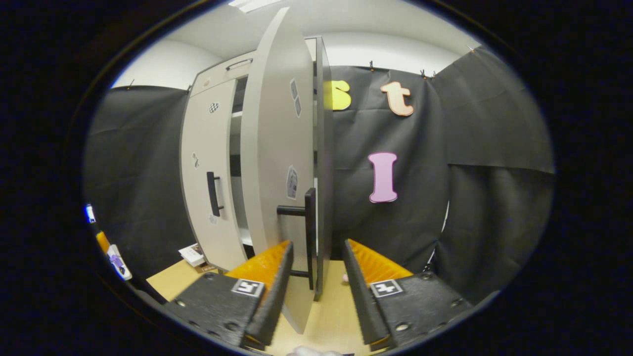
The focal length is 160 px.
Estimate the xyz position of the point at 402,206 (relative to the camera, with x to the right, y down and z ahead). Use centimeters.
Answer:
(50.8, 16.9, 84.1)

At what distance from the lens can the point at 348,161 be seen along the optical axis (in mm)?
836

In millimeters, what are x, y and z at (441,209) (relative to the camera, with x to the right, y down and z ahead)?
(815, 208, 791)

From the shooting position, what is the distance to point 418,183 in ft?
2.653

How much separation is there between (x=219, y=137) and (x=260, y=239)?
39.7 centimetres

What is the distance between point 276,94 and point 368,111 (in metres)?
0.810

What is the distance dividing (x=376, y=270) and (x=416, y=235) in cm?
104.1

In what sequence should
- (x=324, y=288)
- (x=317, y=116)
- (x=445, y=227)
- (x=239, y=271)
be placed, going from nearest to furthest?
1. (x=239, y=271)
2. (x=317, y=116)
3. (x=324, y=288)
4. (x=445, y=227)

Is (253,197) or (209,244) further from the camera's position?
(209,244)

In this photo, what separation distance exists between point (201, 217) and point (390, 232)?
3.269 ft

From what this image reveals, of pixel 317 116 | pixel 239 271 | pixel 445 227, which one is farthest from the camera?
pixel 445 227

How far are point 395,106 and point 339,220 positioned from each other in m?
0.845

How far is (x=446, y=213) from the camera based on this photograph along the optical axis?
782 mm

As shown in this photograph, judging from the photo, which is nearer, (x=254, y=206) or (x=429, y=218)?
(x=254, y=206)

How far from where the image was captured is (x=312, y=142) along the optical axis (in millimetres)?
328

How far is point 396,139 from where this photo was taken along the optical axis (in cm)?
78.9

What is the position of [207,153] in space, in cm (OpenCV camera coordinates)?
(-33.4, -10.0, 39.1)

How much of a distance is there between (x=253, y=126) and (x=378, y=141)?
2.699ft

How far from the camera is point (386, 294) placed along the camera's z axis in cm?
5.5

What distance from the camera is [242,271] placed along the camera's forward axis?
0.083 m

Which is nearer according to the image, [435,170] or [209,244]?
[209,244]

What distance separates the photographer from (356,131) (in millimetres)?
809

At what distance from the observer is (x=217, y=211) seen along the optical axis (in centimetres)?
38.1
